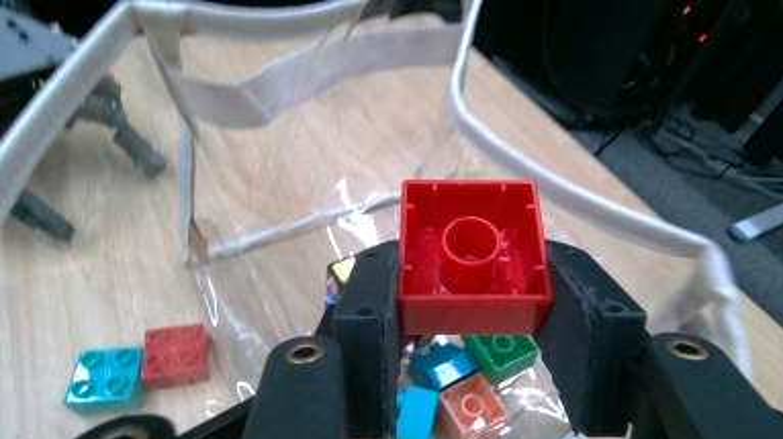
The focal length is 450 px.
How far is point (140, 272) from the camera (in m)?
0.307
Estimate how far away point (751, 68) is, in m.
1.715
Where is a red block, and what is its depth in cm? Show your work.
Location: (176, 344)
Opposite edges: (174, 327), (174, 384)
Apparent size = 384 - 327 = 57 px
Actual size ≈ 3.4 cm
Depth = focal length × actual size / apparent size = 450 × 3.4 / 57 = 26.8 cm
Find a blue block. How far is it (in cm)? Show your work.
Location: (107, 391)
Opposite edges: (102, 349), (105, 412)
Apparent size = √((105 - 102)² + (412 - 349)²) = 63 px
Actual size ≈ 3.5 cm
Depth = focal length × actual size / apparent size = 450 × 3.5 / 63 = 25.0 cm
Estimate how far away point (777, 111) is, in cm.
164.3
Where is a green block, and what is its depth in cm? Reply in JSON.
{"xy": [503, 352], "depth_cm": 26.8}
